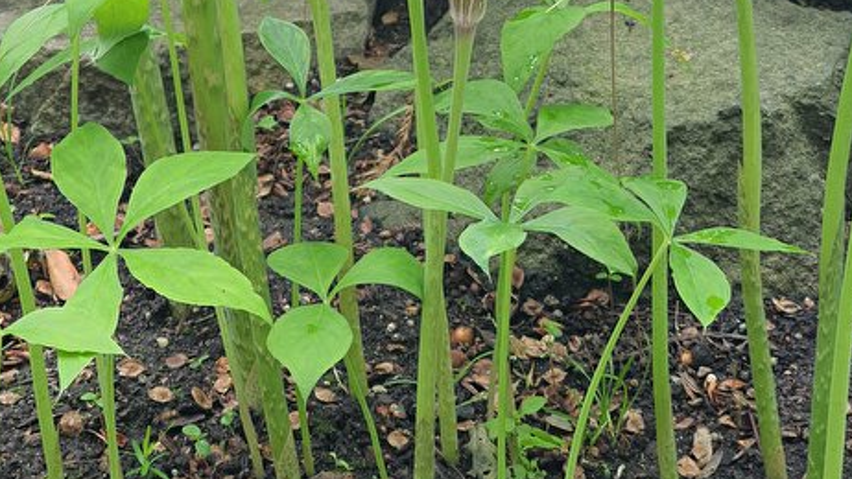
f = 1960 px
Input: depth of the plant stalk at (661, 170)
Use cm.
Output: Estimated at 133.2 cm.
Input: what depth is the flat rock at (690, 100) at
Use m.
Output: Close to 1.705 m.
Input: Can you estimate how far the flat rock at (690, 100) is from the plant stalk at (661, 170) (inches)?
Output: Just about 15.0 in.
